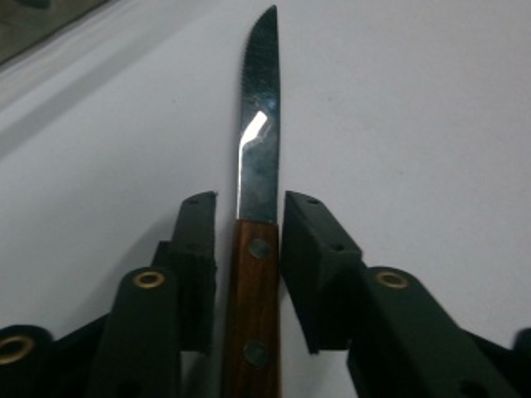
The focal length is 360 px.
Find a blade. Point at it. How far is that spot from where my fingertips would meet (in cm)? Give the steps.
Where the fingertips would meet: pixel (248, 223), depth ~ 11.4 cm
Blade: pixel (258, 184), depth ~ 10.3 cm
Forward = object depth - fingertip depth = 10.3 - 11.4 = -1.1 cm
Right of the fingertips ~ 0.2 cm
Down from the fingertips ~ -1.2 cm
Total distance = sqrt(forward**2 + right**2 + down**2) = sqrt((-1.1)**2 + 0.2**2 + (-1.2)**2) = 1.6 cm
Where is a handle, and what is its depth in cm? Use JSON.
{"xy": [253, 357], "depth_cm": 8.0}
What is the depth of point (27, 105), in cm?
12.8
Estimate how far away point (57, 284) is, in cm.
10.3
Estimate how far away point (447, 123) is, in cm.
14.1
